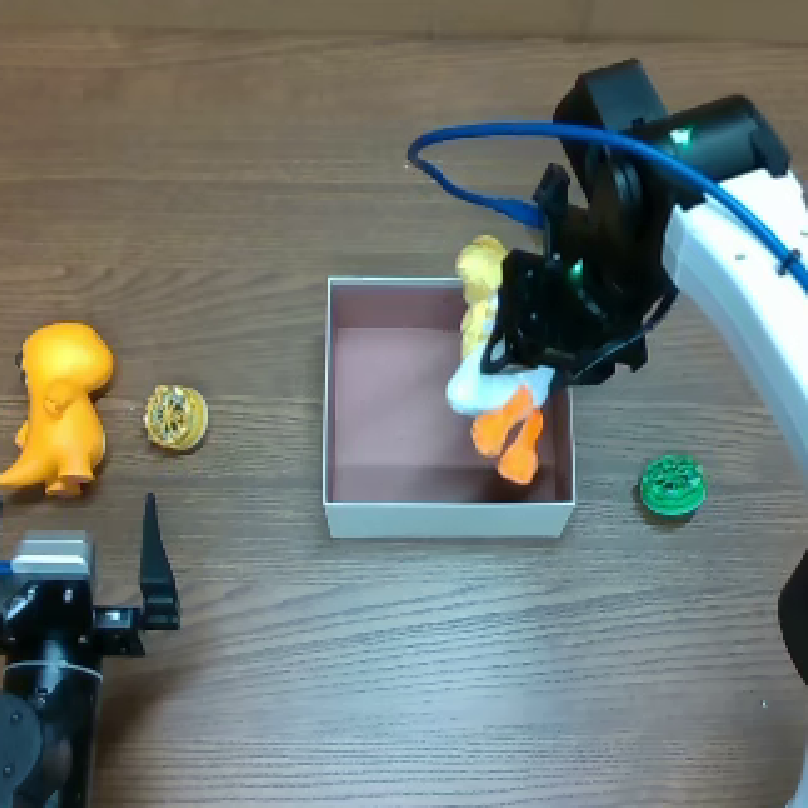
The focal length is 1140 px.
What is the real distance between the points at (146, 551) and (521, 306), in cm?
28.2
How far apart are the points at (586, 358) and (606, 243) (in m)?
0.087
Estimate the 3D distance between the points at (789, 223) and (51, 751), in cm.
46.4
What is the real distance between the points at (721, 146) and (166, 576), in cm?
40.9
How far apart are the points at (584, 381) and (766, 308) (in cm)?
24.3
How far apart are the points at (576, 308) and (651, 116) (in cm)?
12.2
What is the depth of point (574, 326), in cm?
71.5
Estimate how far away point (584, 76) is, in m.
0.660
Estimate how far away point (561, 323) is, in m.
0.719
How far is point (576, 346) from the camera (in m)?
0.724
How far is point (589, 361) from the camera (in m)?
0.737
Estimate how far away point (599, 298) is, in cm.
69.1
